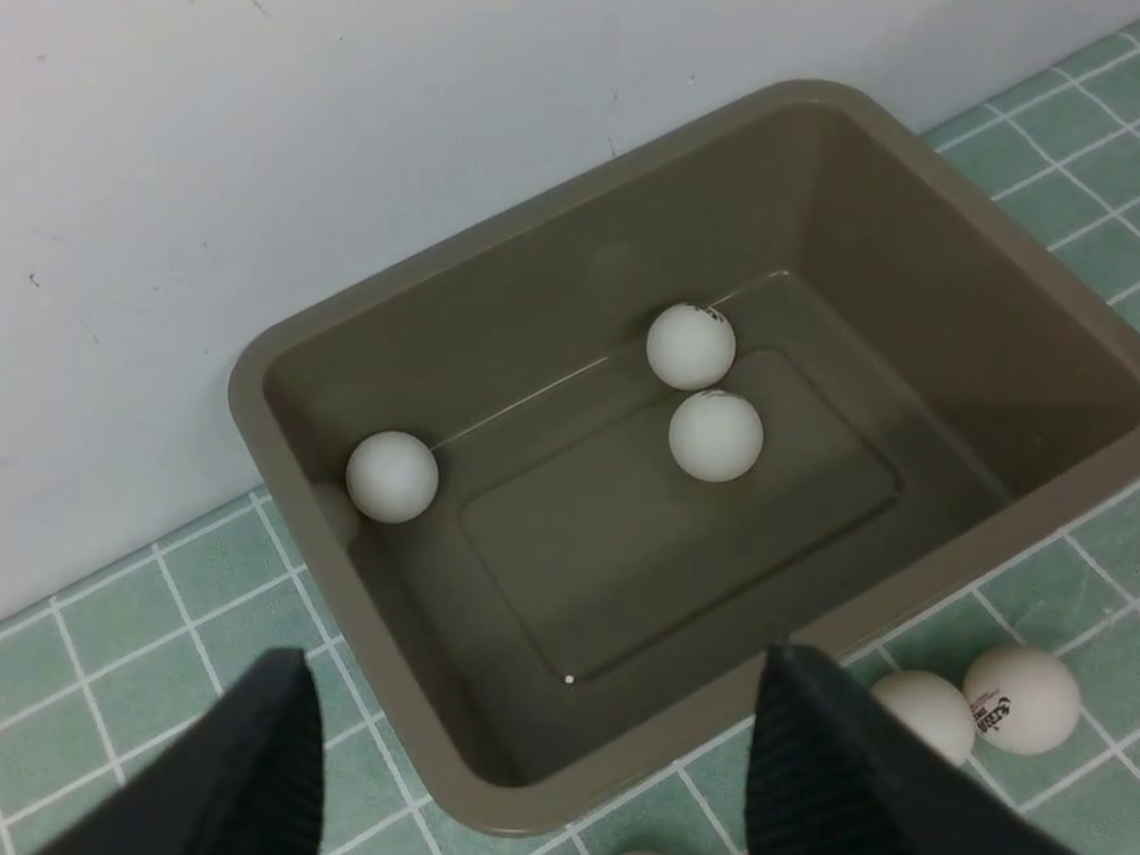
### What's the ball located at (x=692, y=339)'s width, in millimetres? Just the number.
40

